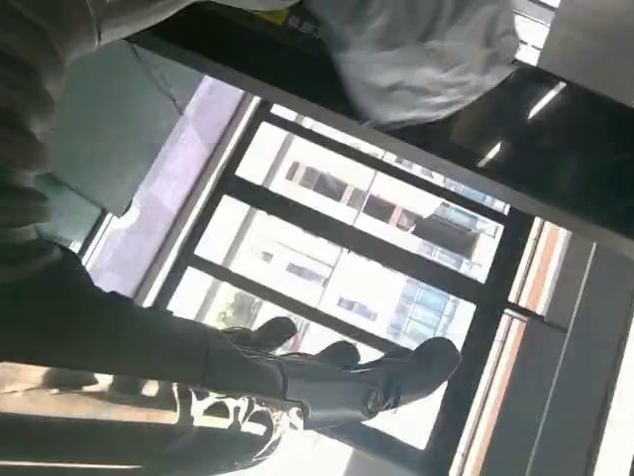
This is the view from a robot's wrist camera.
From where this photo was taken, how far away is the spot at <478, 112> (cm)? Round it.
About 42 cm from the camera.
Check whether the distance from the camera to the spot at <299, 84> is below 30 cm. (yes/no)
no
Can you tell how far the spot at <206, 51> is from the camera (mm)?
Approximately 457 mm.
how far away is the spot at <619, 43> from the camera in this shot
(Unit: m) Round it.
Close to 2.56 m.
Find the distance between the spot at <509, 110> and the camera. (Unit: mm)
Roughly 423 mm from the viewpoint.
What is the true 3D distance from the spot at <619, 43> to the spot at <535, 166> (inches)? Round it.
Close to 117 in.
